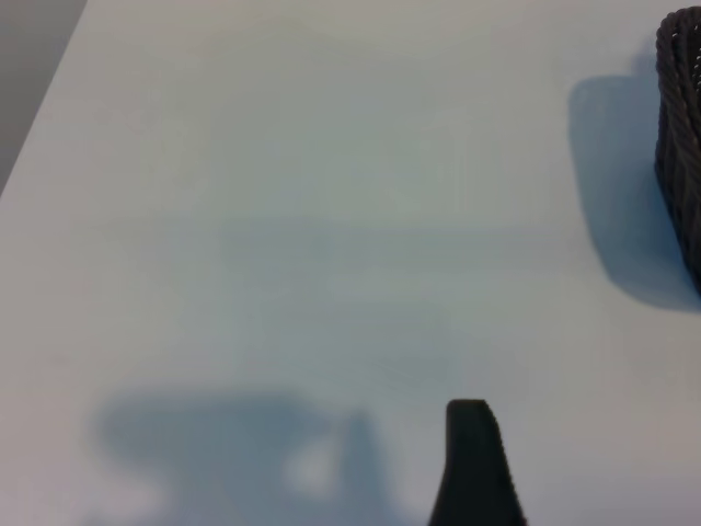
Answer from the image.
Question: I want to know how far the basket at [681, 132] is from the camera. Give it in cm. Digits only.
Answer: 27.8

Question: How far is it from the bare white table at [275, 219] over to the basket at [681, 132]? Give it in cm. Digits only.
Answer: 22.0

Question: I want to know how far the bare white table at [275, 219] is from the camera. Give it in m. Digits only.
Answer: 0.340

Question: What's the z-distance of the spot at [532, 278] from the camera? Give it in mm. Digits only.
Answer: 319

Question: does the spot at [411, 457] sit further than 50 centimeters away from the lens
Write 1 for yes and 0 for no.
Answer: 0

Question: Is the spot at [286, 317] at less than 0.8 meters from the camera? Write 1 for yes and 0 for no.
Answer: 1

